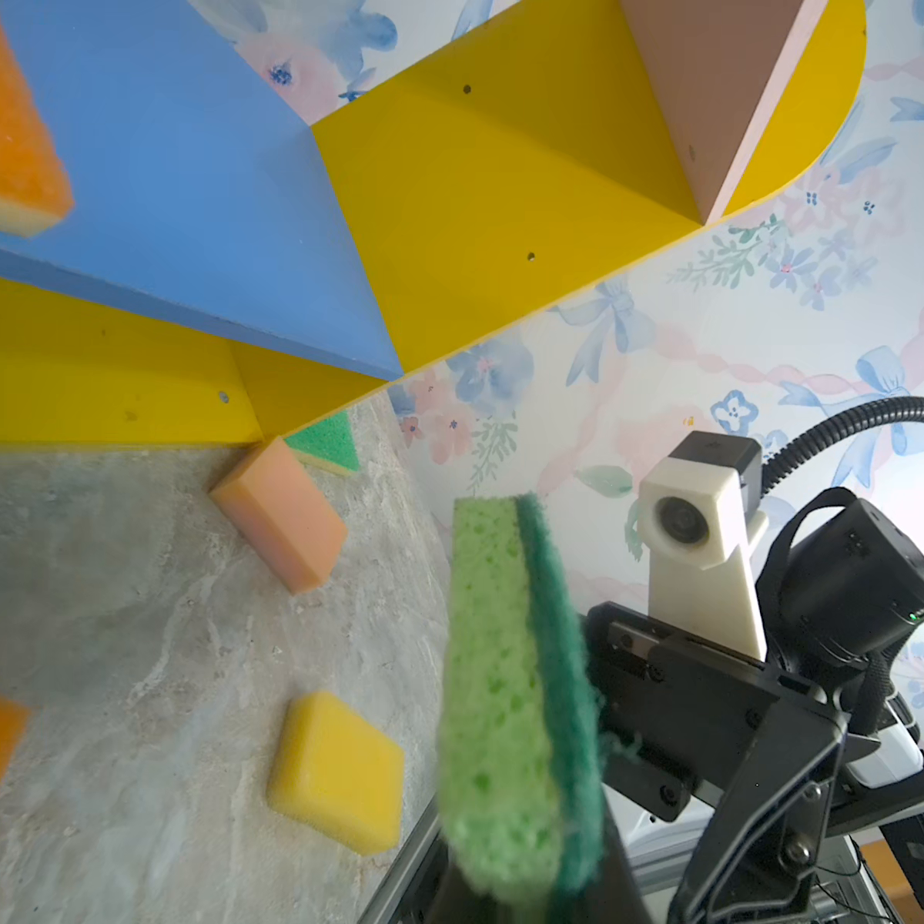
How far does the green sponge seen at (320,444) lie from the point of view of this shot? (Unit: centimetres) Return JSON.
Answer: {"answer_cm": 50.3}
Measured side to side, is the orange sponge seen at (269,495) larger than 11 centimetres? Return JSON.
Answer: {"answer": false}
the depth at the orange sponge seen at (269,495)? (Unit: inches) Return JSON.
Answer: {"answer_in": 15.4}
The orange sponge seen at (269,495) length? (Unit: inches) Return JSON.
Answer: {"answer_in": 4.1}
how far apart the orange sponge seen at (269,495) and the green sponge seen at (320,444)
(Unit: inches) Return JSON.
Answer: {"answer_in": 4.7}
